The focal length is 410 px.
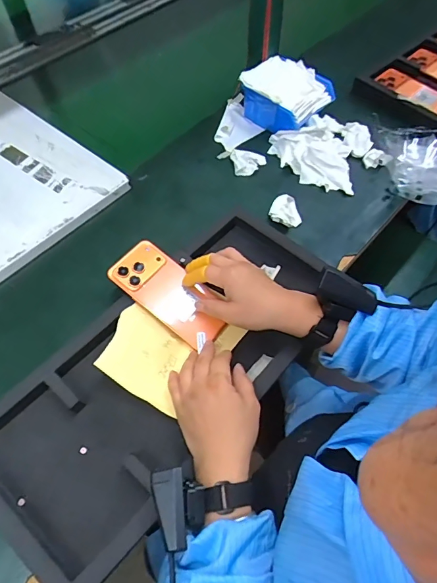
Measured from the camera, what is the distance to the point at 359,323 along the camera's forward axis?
0.436 meters

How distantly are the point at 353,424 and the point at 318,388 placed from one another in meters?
0.302

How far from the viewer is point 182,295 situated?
537mm

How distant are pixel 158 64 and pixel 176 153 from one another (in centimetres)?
39.4

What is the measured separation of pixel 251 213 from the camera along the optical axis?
64.0 cm

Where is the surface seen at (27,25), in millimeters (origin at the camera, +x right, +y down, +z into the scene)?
(-529, -739, 1189)

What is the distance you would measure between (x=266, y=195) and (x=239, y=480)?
0.430 meters

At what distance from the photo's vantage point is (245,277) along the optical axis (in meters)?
0.472

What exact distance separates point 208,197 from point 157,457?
1.308ft

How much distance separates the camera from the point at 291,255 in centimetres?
57.2

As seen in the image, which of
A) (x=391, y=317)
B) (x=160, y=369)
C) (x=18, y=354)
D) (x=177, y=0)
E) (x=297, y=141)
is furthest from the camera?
(x=177, y=0)

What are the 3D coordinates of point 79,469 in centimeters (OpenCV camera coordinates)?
(-15.0, 19.2, 44.8)

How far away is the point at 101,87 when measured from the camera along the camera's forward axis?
142.4 centimetres

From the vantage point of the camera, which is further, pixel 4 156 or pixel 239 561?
pixel 4 156

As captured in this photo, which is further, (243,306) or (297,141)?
(297,141)

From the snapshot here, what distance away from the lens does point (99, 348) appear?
50.7 centimetres

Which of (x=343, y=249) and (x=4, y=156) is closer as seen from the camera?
(x=343, y=249)

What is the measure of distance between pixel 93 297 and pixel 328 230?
352 millimetres

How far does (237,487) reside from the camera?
378 mm

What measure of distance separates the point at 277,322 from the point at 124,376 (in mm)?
184

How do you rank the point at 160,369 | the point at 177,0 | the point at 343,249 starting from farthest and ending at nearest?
the point at 177,0
the point at 343,249
the point at 160,369

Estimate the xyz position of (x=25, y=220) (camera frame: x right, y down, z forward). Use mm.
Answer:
(-279, -103, 613)

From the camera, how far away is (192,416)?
0.415 m
